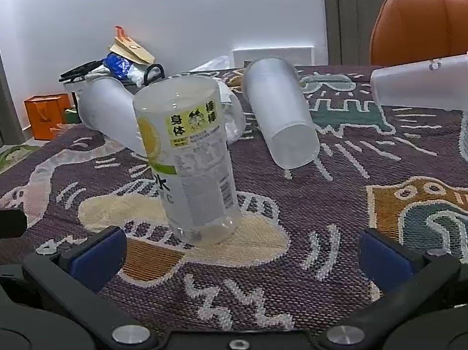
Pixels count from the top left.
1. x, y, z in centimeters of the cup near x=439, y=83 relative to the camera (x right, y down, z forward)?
27.1, -8.3, 44.0
